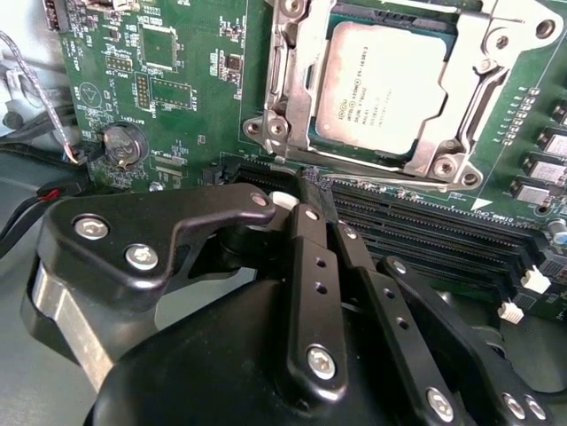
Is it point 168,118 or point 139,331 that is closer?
point 139,331

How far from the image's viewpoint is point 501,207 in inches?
5.78

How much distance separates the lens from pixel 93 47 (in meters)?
0.16

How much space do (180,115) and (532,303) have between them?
175 millimetres

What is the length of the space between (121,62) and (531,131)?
17.1 cm

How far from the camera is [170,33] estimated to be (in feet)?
0.47

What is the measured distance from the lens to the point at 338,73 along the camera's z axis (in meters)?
0.13

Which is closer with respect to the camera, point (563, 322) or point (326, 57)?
point (326, 57)

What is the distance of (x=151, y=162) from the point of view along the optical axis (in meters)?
0.18

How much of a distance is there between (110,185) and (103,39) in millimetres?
80

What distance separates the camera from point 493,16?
110 millimetres

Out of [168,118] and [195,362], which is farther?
[168,118]

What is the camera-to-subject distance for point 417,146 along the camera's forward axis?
5.32 inches

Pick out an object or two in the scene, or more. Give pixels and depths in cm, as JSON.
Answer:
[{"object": "motherboard", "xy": [177, 79], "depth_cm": 15.4}, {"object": "lowered cpu cover", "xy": [500, 57], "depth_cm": 11.4}]

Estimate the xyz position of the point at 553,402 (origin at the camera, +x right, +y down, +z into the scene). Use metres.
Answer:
(0.107, 0.075, 0.137)

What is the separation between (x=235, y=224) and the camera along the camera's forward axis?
0.10m

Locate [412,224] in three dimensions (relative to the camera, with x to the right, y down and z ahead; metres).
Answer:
(0.059, 0.006, 0.159)

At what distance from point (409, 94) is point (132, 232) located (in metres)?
0.10
